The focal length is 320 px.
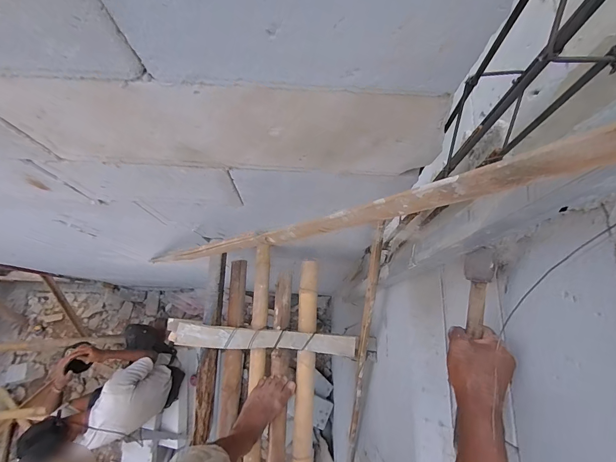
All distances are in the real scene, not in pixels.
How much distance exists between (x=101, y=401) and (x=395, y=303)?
5.756ft

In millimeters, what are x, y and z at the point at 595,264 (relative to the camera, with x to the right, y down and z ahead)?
(289, 34, 325)

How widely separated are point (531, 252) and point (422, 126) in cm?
21.8

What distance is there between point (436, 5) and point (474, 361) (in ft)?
1.240

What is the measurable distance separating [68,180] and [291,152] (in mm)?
469

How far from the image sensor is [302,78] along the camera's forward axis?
333 millimetres

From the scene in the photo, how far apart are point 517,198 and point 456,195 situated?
7.6 cm

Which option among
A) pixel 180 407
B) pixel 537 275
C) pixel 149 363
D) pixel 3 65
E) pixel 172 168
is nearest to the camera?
pixel 3 65

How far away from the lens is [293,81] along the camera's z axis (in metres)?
0.338

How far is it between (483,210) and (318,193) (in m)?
0.362

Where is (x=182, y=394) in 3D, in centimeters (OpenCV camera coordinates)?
(-90.6, 117.9, 233.7)

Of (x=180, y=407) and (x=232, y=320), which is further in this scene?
(x=180, y=407)

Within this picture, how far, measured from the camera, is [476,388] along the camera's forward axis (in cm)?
37.4

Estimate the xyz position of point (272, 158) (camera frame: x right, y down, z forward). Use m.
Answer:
(-0.057, -0.115, 0.512)

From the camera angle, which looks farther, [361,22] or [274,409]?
[274,409]

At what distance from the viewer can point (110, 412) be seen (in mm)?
1737

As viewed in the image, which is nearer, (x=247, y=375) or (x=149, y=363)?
(x=247, y=375)

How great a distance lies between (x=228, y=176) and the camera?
1.927ft

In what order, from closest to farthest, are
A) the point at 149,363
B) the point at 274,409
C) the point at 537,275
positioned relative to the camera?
the point at 537,275 → the point at 274,409 → the point at 149,363

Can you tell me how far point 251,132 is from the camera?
43.5cm

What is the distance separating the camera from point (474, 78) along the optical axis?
15.23 inches

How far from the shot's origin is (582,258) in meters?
0.342

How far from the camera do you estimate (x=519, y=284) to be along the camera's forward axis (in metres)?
0.443
